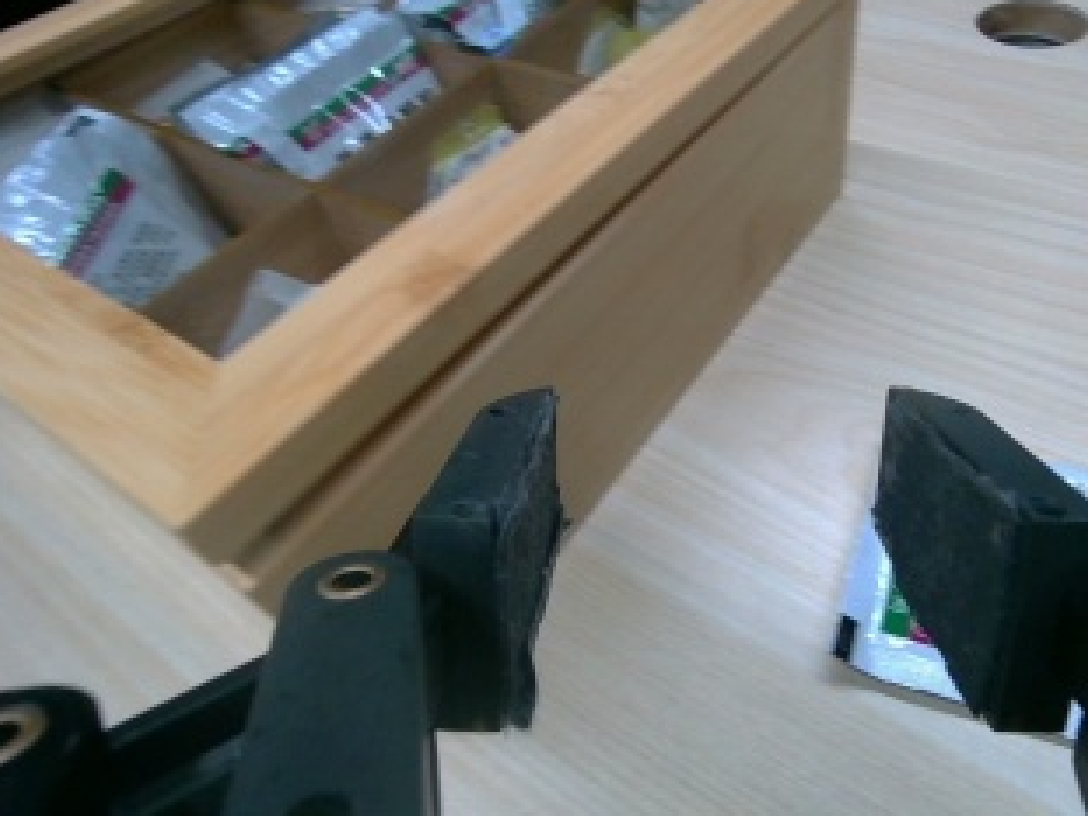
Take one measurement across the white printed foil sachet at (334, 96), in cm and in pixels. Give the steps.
True span ≈ 6.5 cm
Endpoints: (228, 152), (420, 51)
Apparent span = √((420 - 228)² + (152 - 51)²) = 217 px
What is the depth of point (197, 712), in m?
0.061
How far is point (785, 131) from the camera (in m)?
0.223
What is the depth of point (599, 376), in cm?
18.6
